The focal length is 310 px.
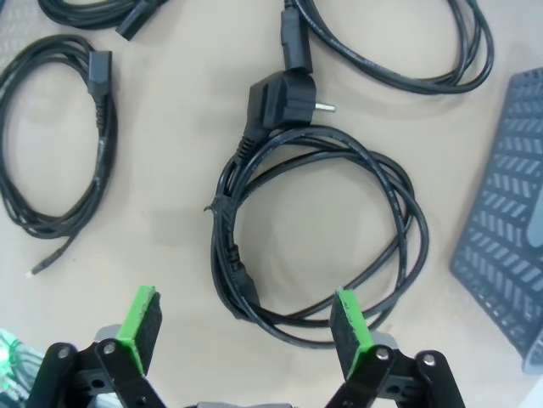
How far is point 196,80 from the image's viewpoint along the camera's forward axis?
202 mm

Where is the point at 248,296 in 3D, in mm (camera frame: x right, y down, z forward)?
(-18, 61, 213)

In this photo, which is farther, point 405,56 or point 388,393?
point 405,56

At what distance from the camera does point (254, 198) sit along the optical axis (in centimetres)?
22.4

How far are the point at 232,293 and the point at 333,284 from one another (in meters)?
0.087

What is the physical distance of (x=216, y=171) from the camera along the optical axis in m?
0.219

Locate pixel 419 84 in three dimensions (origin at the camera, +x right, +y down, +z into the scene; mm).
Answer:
(100, -86, 183)

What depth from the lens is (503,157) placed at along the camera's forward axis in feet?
0.647

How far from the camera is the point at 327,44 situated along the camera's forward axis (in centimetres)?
19.6

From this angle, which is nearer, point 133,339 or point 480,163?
point 133,339

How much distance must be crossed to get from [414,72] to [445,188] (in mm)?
95

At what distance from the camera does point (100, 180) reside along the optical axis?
203mm

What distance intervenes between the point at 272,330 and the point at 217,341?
0.078m

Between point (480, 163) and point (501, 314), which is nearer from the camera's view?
point (501, 314)

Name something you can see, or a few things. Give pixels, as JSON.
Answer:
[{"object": "power cord coil", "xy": [222, 242]}]

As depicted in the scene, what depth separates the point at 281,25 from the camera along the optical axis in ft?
0.588

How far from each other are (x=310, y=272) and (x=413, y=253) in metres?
0.089

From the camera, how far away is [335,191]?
0.732 ft
